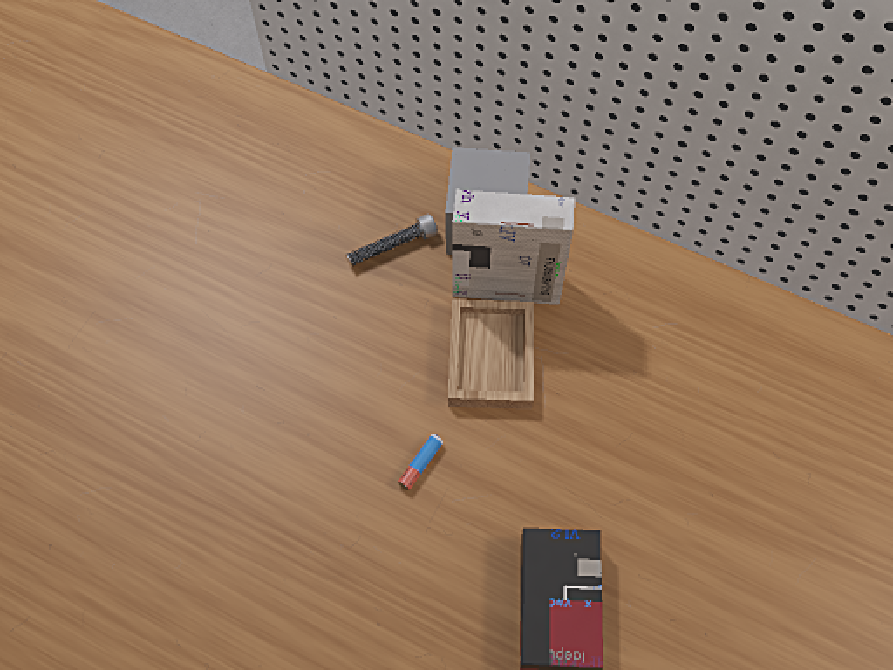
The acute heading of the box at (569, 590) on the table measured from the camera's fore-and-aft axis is 3 degrees.
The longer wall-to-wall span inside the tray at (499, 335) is 69 mm.
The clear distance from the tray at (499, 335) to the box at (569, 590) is 99 mm.
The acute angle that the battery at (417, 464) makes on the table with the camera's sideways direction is 56 degrees.
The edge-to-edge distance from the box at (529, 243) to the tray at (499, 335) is 8 mm.
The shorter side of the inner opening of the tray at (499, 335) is 50 mm.
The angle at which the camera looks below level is 63 degrees.
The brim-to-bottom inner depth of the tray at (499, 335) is 10 mm.
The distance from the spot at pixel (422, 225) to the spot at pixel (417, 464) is 199 mm.
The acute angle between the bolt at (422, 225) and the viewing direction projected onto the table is 64 degrees.
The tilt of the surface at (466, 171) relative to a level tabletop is 0 degrees.
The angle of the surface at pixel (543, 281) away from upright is 0 degrees.
